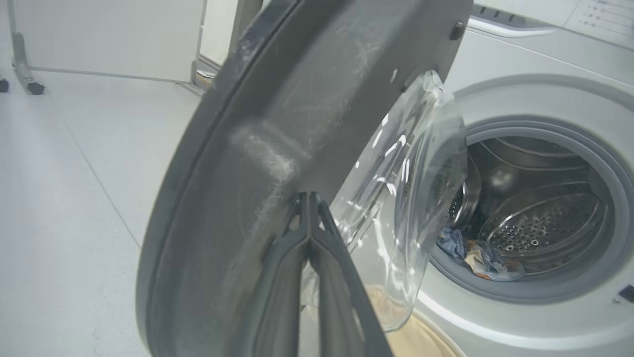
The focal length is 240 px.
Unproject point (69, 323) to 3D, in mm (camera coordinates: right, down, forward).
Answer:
(-493, 301, 461)

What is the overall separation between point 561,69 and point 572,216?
487 mm

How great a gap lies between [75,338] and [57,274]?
17.0 centimetres

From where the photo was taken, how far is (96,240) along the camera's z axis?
2.063 feet

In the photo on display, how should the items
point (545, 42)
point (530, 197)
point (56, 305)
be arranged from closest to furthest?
1. point (545, 42)
2. point (56, 305)
3. point (530, 197)

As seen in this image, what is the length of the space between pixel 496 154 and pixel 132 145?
1.349 m

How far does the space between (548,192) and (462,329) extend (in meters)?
0.436

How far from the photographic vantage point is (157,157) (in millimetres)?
1020

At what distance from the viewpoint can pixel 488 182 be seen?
703 mm

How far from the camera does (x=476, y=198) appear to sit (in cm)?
73.3

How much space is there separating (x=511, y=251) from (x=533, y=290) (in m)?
0.318

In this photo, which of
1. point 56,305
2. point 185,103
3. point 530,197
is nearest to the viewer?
point 56,305

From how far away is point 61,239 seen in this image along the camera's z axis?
589 millimetres

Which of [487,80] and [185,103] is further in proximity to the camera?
[185,103]

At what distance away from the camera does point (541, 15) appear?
0.327 meters

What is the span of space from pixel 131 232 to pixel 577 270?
101.2 centimetres

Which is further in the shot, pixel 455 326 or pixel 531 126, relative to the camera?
pixel 455 326

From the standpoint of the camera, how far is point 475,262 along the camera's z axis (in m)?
0.519

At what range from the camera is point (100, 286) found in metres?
0.542

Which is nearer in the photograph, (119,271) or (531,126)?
(531,126)

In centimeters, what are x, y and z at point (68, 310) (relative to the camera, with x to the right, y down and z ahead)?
(-50.9, 28.5, 47.7)

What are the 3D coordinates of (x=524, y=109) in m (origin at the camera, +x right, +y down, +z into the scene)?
(0.331, -0.100, 0.372)

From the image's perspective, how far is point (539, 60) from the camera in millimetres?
337
